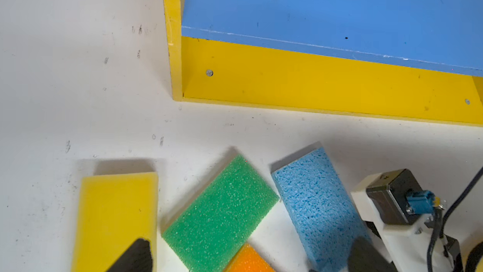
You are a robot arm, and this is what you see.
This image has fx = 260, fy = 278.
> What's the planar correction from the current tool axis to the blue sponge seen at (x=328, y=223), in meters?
Right 0.097 meters, down 0.171 meters.
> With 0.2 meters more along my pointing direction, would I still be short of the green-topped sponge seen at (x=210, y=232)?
No.
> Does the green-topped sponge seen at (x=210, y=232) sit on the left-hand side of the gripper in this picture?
Yes.
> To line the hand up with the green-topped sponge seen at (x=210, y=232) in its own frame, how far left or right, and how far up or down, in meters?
Left 0.037 meters, down 0.147 meters.
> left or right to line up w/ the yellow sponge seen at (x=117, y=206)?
Left.
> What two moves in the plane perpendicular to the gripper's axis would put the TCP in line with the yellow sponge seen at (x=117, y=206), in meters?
Left 0.124 meters, down 0.111 meters.
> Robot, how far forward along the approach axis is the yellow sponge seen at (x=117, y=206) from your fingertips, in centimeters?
12.2 centimeters.
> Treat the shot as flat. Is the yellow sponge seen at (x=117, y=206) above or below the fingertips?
Above.
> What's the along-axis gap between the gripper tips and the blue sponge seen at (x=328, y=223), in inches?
5.9 inches.
